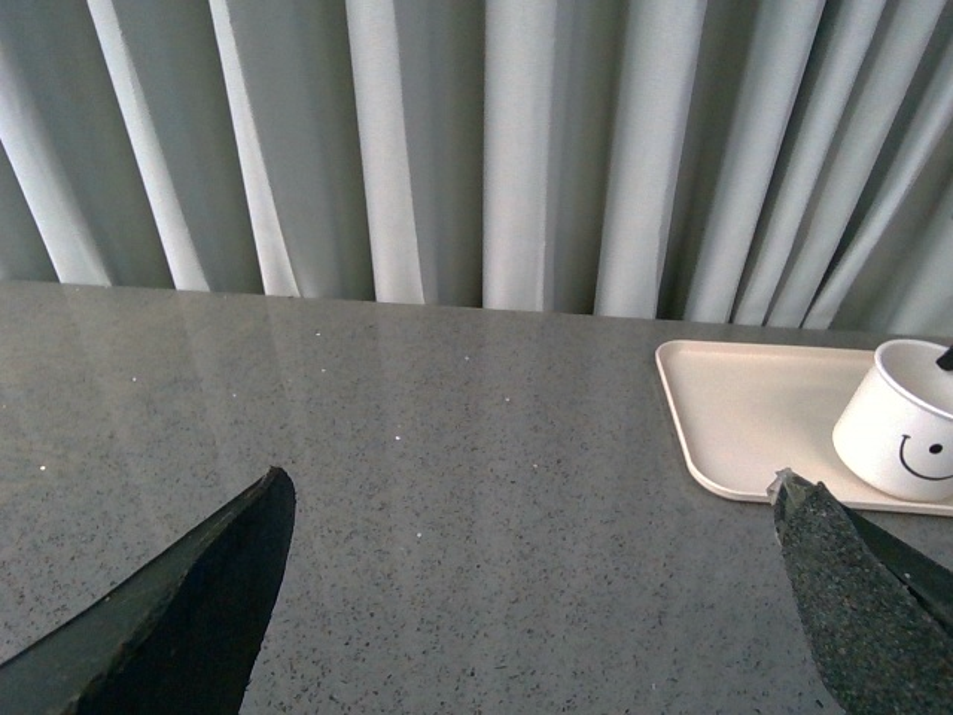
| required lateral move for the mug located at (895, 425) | Right |
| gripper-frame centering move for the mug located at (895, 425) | 0.285 meters right, then 0.172 meters down |
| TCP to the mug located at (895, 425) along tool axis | 0.258 meters |
